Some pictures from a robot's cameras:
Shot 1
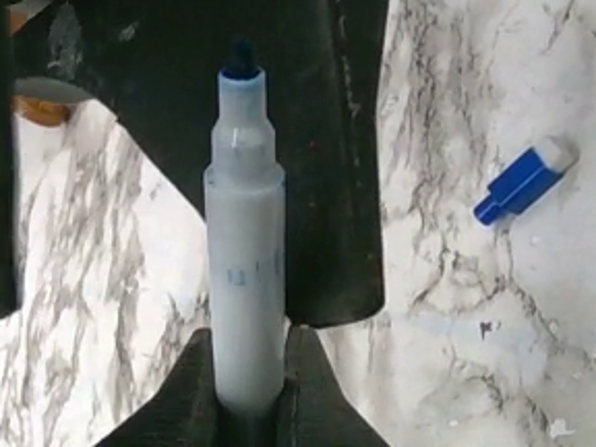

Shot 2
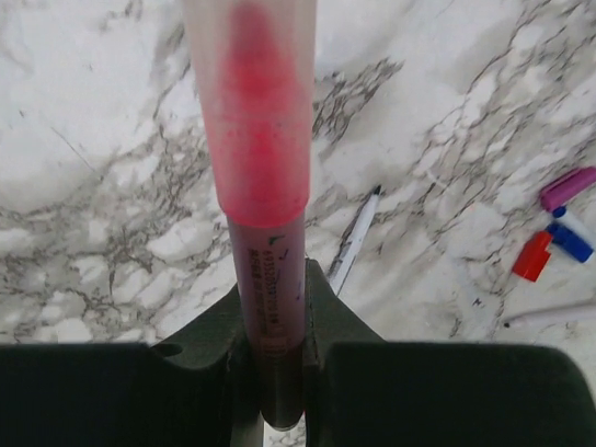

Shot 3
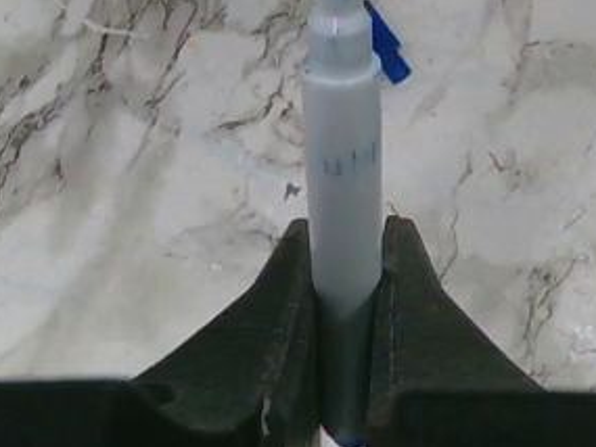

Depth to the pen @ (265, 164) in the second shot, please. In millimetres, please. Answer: 58mm.
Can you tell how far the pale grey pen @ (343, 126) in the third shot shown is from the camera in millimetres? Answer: 90mm.
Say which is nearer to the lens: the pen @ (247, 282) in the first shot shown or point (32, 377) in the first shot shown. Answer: The pen @ (247, 282) in the first shot shown.
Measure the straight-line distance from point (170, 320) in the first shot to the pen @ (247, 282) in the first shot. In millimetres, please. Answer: 370mm.
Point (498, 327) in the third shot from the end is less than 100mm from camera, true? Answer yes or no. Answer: No.
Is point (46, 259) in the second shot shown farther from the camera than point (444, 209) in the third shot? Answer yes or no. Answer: No.
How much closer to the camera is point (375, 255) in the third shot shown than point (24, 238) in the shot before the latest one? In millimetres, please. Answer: 140mm.
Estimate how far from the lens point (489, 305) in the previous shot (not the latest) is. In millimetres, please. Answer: 299mm.
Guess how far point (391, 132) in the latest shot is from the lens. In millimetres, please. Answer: 308mm.
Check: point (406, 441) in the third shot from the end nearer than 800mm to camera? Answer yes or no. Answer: Yes.
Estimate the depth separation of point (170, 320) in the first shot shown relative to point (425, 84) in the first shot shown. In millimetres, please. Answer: 101mm.
